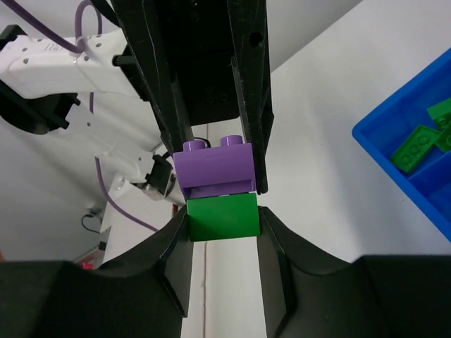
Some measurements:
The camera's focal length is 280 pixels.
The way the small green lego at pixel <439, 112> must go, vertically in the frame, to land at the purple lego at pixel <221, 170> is down.
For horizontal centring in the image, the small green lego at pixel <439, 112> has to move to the left.
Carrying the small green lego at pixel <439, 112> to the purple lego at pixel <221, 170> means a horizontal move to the left in the frame.
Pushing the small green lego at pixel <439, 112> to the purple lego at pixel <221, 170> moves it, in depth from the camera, closer
